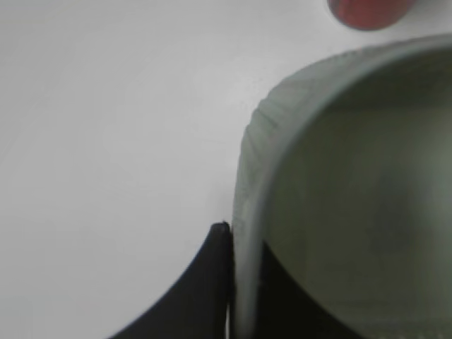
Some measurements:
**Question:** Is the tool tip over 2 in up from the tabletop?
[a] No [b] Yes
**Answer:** b

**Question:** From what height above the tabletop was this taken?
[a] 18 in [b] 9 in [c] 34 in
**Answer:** b

